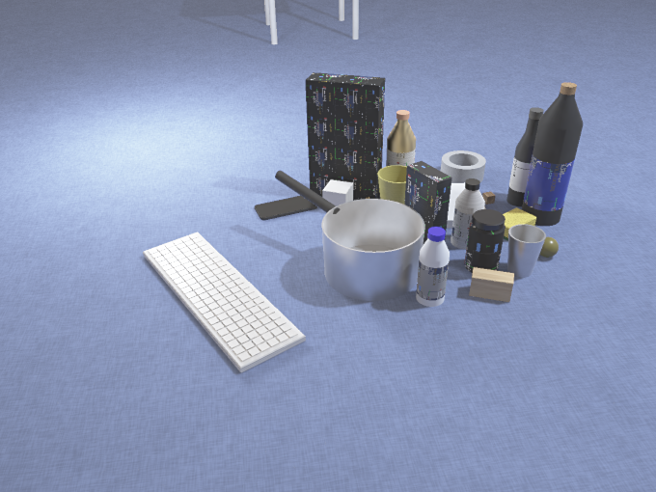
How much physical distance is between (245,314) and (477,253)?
18.36 inches

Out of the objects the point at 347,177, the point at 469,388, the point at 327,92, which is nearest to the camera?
the point at 469,388

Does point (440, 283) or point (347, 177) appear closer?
point (440, 283)

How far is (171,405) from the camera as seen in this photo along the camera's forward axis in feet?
2.968

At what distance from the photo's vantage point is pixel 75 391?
93.4cm

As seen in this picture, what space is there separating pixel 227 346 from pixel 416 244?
391mm

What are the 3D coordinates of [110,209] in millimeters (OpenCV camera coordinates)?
(-537, -89, 1428)

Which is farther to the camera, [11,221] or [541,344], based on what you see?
[11,221]

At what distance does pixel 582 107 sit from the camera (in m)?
1.936

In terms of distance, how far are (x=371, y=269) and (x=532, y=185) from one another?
473 millimetres

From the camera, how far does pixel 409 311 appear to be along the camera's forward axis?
1085 millimetres

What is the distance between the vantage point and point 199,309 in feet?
3.527

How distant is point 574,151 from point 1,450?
1186 mm

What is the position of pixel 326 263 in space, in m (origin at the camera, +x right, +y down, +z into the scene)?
(-0.003, 0.035, 1.140)

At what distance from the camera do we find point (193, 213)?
1404 millimetres

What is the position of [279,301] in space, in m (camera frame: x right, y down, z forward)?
(-0.094, 0.107, 1.116)

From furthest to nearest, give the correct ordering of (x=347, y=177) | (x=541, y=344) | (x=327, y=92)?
(x=347, y=177) → (x=327, y=92) → (x=541, y=344)

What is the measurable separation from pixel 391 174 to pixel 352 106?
181 millimetres

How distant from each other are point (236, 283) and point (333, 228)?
22.8cm

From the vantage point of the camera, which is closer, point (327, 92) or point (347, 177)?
point (327, 92)

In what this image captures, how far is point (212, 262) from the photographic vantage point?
1199mm

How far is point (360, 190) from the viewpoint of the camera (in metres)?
1.424

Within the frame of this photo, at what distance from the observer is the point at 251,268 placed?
1.209 metres
